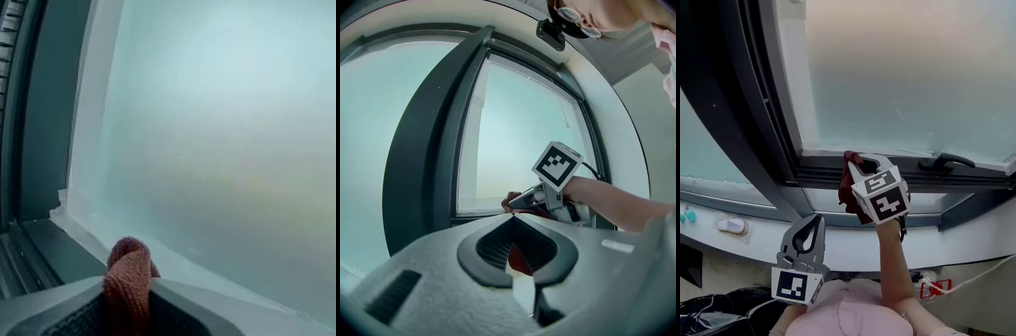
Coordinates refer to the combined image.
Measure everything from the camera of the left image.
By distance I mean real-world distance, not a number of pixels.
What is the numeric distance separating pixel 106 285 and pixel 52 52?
19.3cm

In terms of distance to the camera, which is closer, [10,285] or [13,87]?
[10,285]

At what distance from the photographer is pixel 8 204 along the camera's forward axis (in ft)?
0.481

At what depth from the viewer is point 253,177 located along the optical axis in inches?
3.71

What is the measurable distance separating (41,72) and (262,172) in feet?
0.614

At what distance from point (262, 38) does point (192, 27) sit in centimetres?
4.5

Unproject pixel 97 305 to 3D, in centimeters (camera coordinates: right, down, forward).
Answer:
(-2.9, 6.1, 6.9)

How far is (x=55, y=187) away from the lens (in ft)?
0.592

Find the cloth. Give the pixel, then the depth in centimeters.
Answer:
(121, 331), 7.0 centimeters

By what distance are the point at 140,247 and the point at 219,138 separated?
74 millimetres

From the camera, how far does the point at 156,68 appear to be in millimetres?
127

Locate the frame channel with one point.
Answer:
(18,247)

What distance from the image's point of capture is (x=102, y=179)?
157 mm

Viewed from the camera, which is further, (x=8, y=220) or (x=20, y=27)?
(x=8, y=220)

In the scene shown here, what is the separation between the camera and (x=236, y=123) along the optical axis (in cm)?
9.9

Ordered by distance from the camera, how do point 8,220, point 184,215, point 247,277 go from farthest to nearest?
point 8,220
point 184,215
point 247,277

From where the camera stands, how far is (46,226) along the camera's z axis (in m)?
0.164

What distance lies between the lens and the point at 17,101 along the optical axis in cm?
13.6

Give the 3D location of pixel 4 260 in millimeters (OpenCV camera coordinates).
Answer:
(-136, 77, 116)
